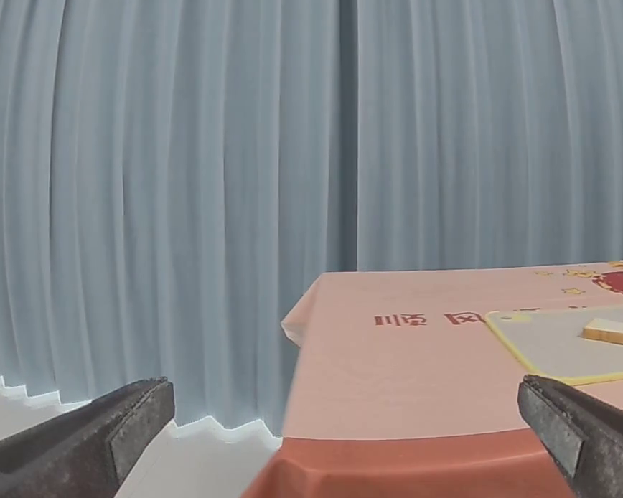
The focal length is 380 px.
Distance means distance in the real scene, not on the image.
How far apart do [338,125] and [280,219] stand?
37.6 cm

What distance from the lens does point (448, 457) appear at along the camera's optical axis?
20.4cm

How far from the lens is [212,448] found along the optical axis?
1.32 meters

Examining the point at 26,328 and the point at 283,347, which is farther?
the point at 26,328

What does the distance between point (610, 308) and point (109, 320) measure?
1.56 metres

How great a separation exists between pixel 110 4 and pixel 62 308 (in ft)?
4.17

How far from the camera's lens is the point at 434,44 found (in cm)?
117.1

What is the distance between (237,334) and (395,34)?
1.24 meters

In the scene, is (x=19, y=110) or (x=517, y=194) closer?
(x=517, y=194)

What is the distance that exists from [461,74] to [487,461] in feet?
4.26

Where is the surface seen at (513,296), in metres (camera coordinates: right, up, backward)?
(0.311, -0.079, -0.536)

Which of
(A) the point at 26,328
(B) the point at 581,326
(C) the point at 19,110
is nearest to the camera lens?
(B) the point at 581,326

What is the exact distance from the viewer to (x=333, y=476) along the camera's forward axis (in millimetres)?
200

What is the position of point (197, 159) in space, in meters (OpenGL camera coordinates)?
(-0.416, 0.318, -1.308)

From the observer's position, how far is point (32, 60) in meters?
1.29

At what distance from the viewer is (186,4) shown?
1194 millimetres

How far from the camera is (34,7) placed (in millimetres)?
1263

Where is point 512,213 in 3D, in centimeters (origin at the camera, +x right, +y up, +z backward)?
(71.1, 11.4, -121.8)

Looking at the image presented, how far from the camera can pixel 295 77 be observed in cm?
120.4

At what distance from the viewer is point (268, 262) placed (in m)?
1.29

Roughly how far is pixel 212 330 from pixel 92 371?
1.937 ft

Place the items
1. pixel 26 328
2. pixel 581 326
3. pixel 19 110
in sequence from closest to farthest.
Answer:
pixel 581 326 < pixel 19 110 < pixel 26 328
